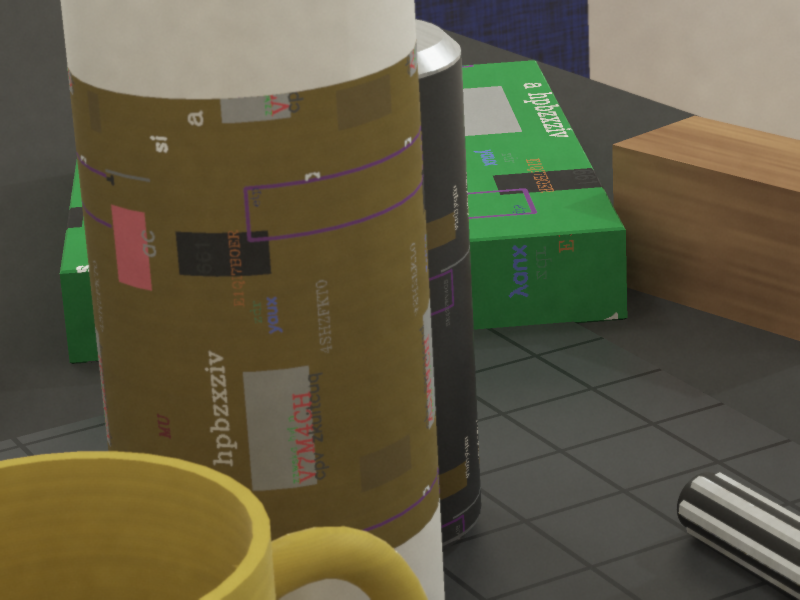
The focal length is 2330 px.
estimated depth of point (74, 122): 50.6cm
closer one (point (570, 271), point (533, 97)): Point (570, 271)
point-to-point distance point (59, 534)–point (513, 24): 210.1cm
